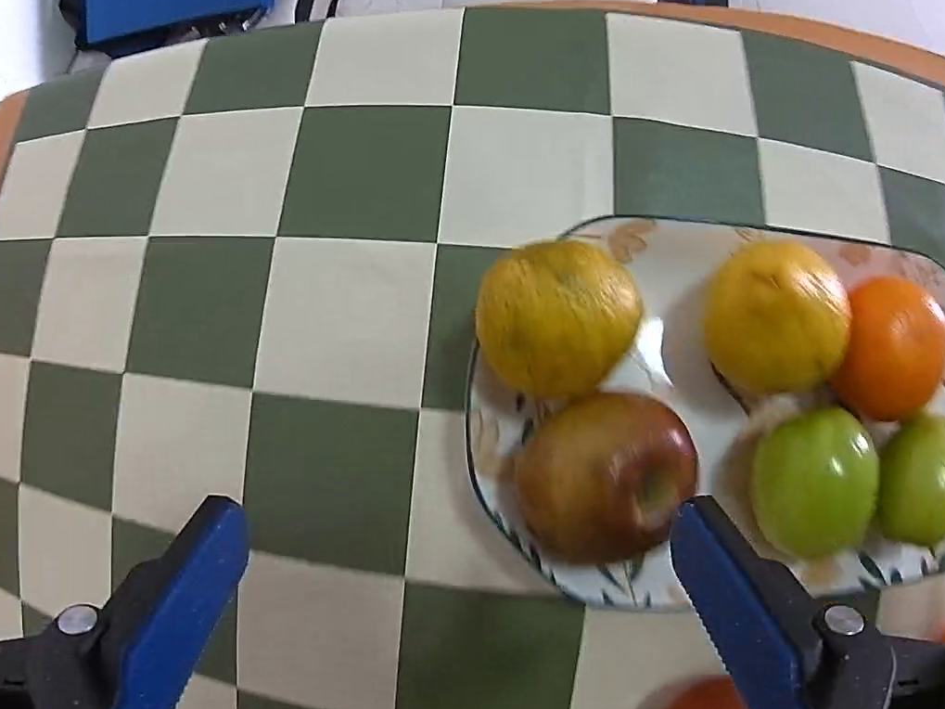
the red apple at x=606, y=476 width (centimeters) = 6
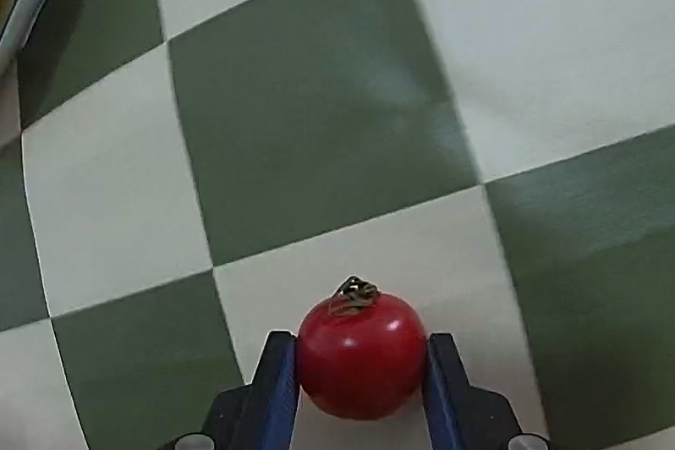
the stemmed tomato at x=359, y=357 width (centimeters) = 3
